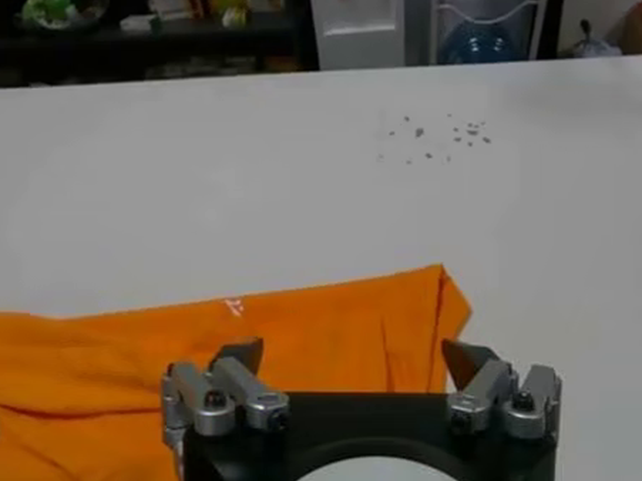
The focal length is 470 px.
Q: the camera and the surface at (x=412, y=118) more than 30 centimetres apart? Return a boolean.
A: true
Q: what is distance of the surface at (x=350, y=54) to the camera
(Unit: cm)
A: 161.4 centimetres
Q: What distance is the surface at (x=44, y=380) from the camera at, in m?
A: 0.342 metres
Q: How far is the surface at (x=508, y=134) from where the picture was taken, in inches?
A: 19.1 inches
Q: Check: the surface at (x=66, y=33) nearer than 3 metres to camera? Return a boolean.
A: true
